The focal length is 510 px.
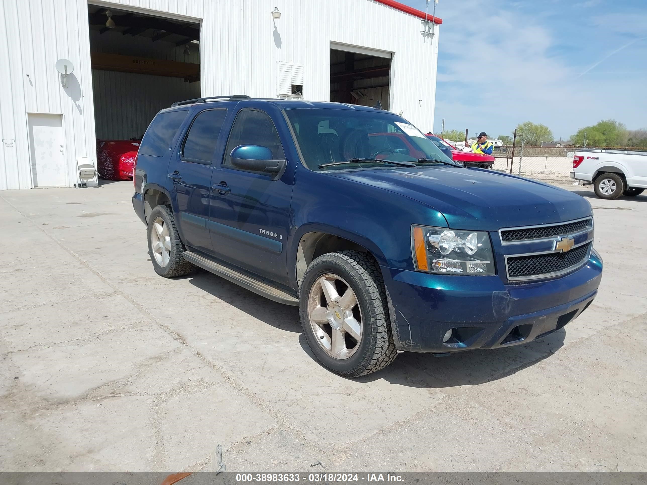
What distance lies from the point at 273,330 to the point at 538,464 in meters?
2.26

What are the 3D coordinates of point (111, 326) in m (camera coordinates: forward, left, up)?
(4.19, 1.76, -0.70)

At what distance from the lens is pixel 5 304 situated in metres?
4.68

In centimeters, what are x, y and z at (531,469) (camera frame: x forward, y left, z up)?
(251, -103, -112)

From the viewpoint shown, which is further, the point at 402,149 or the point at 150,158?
the point at 150,158

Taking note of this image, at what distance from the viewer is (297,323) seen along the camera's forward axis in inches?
173

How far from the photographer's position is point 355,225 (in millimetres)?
3131

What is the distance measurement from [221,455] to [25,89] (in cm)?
1562

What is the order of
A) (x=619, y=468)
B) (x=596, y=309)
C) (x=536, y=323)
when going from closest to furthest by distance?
(x=619, y=468), (x=536, y=323), (x=596, y=309)

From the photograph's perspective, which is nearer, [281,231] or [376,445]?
[376,445]

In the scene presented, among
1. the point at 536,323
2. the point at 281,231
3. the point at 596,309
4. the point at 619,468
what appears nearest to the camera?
the point at 619,468

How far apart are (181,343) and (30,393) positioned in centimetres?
105

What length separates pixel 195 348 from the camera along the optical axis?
12.4 feet

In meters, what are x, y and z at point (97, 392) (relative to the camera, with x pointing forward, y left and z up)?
(3.13, 1.40, -0.93)

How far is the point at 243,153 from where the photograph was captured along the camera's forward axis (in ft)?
12.1

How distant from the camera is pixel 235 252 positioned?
14.0 feet

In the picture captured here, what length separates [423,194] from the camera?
119 inches

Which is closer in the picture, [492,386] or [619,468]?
[619,468]

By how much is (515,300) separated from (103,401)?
2.49m

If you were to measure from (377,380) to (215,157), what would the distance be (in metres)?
2.45

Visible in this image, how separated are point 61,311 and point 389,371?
2974mm

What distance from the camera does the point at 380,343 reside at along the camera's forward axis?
10.00 ft

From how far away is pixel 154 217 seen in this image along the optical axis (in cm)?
554
